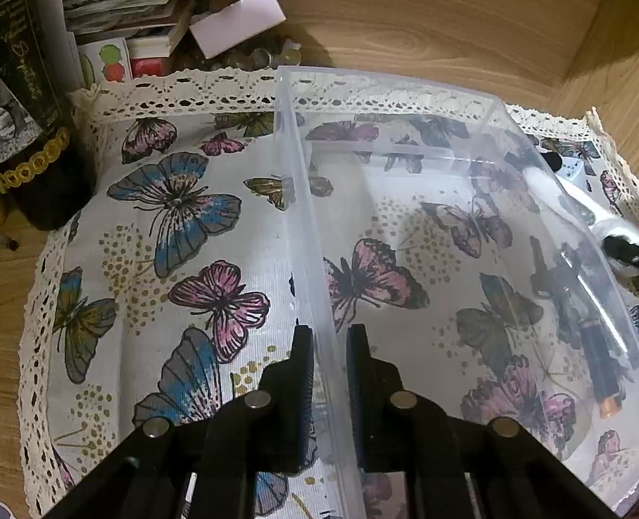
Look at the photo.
What is the Euclidean distance between the bin at (439,237) and the point at (73,126)? I need it in meters. Number only.
0.265
Along the viewing direction, how far away is the butterfly cloth at (158,248)? I need it in meters. Number only.
0.178
Estimate how far from the lens the bin at (439,237) is. I need it in meters. Number only.
0.212
